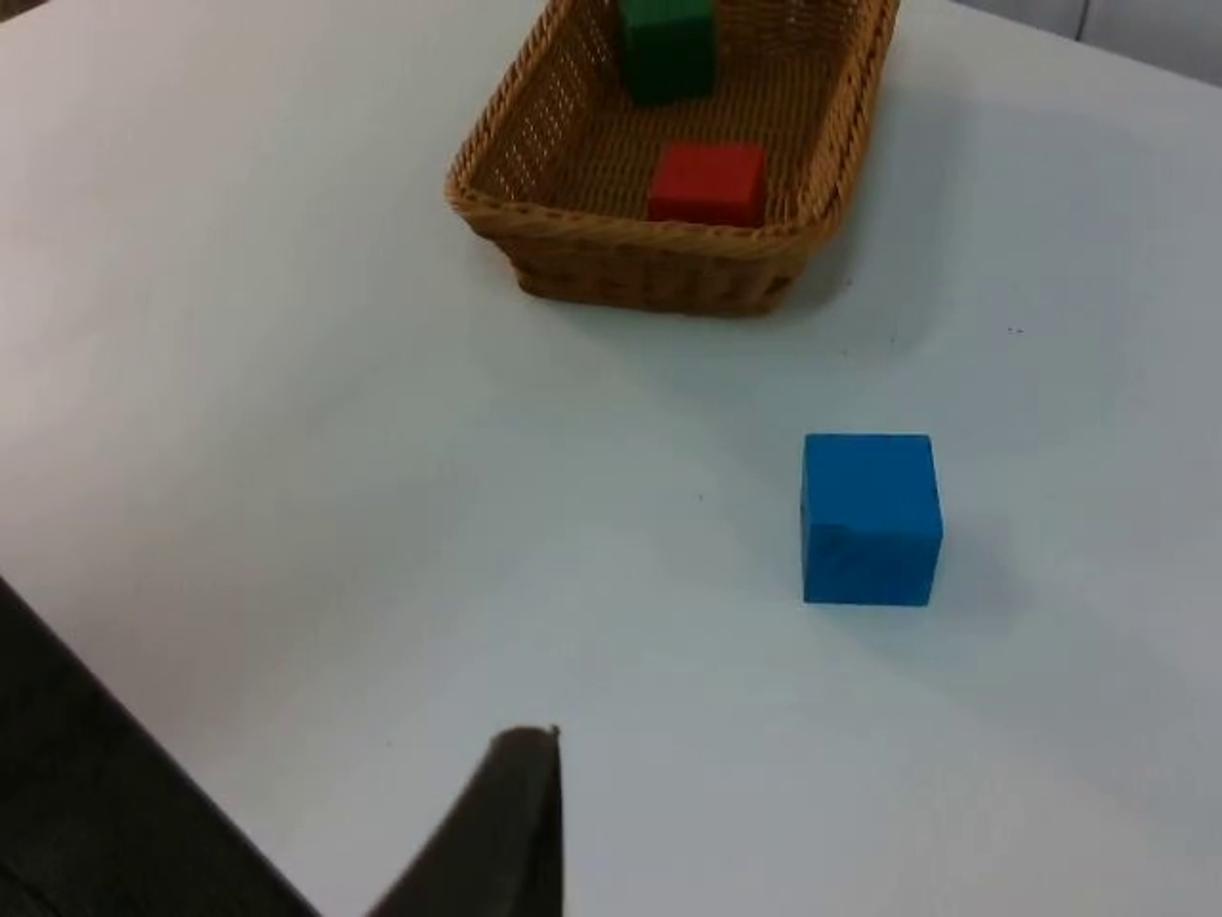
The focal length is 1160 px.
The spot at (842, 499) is 49 millimetres above the tabletop.
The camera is 390 millimetres above the tabletop.
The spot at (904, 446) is 49 millimetres above the tabletop.
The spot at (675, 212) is 58 millimetres above the tabletop.
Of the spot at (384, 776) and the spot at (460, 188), the spot at (384, 776) is lower.
